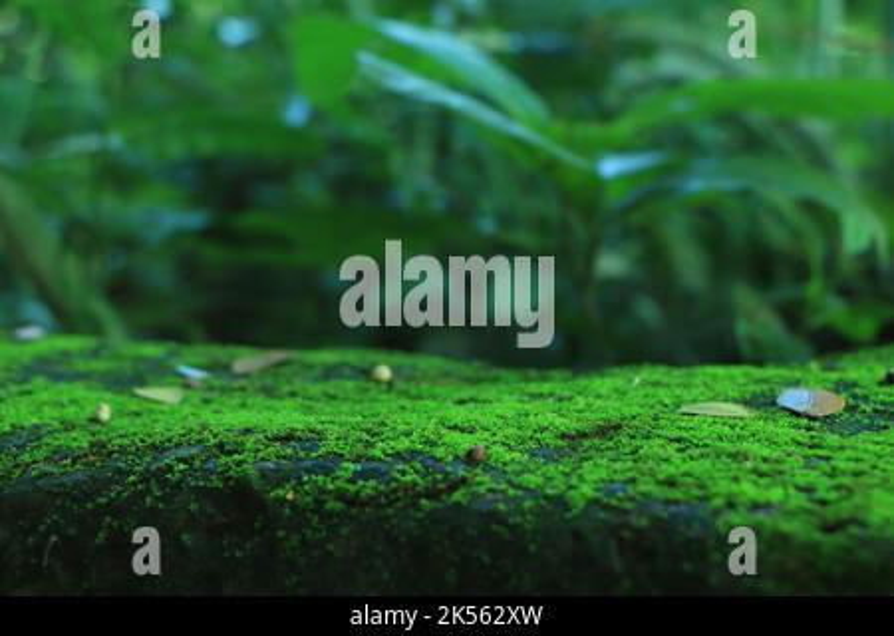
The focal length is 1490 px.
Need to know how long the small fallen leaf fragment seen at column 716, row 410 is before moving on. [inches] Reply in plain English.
At its longest, the small fallen leaf fragment seen at column 716, row 410 measures roughly 1.1 inches.
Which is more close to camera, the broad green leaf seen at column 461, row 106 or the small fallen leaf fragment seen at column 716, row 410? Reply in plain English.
Out of the broad green leaf seen at column 461, row 106 and the small fallen leaf fragment seen at column 716, row 410, closest to the camera is the small fallen leaf fragment.
